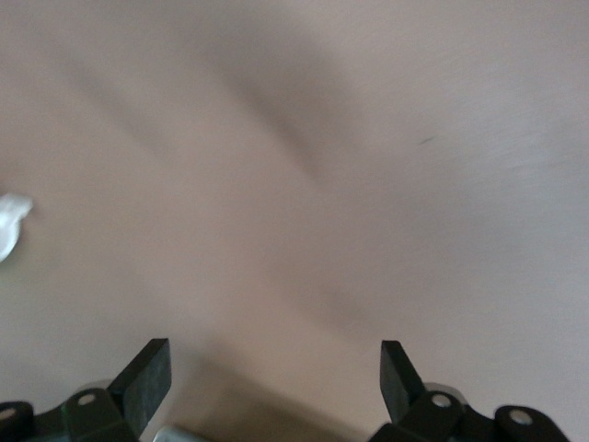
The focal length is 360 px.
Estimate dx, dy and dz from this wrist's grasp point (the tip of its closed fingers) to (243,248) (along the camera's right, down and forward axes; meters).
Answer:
(-0.031, -0.044, 0.111)

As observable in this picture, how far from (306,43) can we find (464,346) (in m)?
0.259

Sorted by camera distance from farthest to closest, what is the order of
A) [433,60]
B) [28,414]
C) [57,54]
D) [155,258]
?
[155,258]
[57,54]
[433,60]
[28,414]

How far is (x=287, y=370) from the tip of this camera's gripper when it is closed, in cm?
20.4

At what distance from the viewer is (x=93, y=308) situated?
0.350 m

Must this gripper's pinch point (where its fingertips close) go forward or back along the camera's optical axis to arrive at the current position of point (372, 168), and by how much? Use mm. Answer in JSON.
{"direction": "forward", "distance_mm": 58}

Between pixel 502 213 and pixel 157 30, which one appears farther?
pixel 502 213

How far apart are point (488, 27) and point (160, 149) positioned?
20.3cm

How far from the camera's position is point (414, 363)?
313 millimetres

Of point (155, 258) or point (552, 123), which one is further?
point (155, 258)

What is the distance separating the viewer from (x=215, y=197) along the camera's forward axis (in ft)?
0.834

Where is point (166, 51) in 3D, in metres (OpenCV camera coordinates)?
(-0.076, -0.101, 0.205)

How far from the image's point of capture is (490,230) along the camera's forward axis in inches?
9.12

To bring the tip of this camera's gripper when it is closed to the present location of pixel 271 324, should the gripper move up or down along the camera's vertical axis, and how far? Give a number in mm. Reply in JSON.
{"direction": "down", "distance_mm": 27}

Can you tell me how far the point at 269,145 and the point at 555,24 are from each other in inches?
6.23

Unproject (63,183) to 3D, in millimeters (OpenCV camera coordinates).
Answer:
(-179, -32, 271)

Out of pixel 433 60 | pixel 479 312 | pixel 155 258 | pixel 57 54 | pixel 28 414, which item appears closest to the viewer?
pixel 28 414

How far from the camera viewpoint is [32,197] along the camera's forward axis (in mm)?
284

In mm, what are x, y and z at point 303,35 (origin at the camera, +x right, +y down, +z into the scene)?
(3, -101, 189)

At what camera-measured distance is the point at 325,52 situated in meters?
0.191

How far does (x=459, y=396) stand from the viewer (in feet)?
1.070

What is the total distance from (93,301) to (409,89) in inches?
13.18

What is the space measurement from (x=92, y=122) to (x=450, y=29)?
0.737 ft

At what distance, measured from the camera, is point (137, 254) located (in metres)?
0.298

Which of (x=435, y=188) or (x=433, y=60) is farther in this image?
(x=435, y=188)

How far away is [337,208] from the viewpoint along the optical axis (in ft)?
0.794

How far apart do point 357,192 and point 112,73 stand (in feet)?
0.557
